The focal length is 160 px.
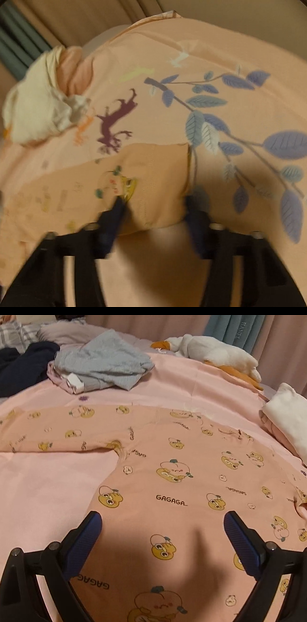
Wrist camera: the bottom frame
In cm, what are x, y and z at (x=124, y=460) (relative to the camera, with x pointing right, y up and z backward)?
(-3.5, 0.9, -18.7)

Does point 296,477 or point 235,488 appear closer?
point 235,488

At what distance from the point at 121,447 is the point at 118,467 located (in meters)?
0.034

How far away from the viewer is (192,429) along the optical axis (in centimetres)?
28.0

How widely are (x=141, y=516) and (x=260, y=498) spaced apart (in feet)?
0.578

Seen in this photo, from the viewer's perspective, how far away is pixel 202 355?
0.564 m

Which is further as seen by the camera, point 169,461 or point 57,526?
point 169,461

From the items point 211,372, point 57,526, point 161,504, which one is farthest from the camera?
point 211,372

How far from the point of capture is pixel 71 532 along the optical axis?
0.081 meters

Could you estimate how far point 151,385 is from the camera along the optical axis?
41.7cm

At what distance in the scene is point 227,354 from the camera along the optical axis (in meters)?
0.490

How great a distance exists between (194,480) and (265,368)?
1293 mm

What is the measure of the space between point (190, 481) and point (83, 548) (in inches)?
5.62

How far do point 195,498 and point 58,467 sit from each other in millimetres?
164

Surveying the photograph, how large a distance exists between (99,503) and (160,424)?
177mm

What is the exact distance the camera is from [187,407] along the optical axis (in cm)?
35.1

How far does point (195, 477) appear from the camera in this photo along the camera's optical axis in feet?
0.642

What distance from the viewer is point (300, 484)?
0.256m

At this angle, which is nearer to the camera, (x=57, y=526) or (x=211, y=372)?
(x=57, y=526)

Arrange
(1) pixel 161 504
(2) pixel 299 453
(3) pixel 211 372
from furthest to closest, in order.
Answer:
(3) pixel 211 372
(2) pixel 299 453
(1) pixel 161 504

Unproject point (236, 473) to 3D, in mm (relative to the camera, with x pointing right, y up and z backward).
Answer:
(128, -8, -222)

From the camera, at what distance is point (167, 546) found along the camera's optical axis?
12.7 cm

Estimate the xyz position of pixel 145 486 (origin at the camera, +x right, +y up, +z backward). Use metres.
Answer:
(-0.008, -0.019, -0.168)
